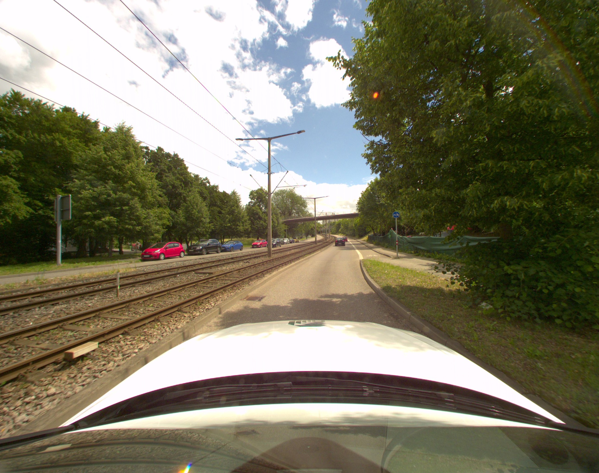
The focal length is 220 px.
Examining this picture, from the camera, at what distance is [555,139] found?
3.08 m

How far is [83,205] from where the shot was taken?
15618 millimetres

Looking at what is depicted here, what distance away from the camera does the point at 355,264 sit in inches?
486

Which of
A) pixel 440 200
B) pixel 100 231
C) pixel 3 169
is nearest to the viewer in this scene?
pixel 440 200

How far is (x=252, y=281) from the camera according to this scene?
26.2ft

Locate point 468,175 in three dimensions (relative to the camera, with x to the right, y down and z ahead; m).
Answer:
(2.80, -1.00, 3.82)

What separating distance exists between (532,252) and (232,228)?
35596mm

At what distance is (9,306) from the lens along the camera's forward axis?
5.10 metres

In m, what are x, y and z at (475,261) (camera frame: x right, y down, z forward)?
(3.02, 0.46, 3.95)

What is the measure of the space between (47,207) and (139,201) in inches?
288

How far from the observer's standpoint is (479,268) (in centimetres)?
413

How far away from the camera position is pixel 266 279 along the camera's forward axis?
25.4 feet

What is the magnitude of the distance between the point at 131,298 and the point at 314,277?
5598 millimetres

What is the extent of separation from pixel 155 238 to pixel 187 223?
6.37 m

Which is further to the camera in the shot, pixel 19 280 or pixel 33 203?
pixel 33 203

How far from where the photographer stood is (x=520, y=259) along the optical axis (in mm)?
3478

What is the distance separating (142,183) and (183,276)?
12.5 m

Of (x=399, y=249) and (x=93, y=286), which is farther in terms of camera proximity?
(x=399, y=249)

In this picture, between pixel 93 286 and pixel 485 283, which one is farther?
pixel 93 286

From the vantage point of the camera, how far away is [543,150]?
3106 mm

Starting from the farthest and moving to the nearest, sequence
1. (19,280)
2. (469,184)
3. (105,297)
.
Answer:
(19,280) > (105,297) > (469,184)

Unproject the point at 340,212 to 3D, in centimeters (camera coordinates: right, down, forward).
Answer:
(1105, -665, 6681)

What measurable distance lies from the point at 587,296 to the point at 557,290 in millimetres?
328
